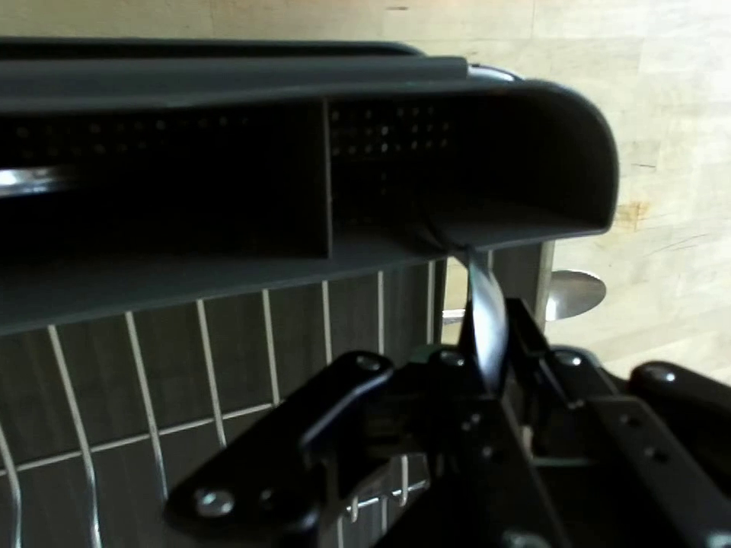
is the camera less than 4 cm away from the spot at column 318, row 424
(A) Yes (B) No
(B)
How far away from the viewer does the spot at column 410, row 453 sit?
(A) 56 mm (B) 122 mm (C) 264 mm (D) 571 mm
(B)
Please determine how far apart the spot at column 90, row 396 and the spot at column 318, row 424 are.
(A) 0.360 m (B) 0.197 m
(B)
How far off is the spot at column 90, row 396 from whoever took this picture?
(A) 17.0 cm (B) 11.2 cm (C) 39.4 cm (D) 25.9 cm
(D)
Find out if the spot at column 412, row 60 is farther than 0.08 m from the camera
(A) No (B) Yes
(B)
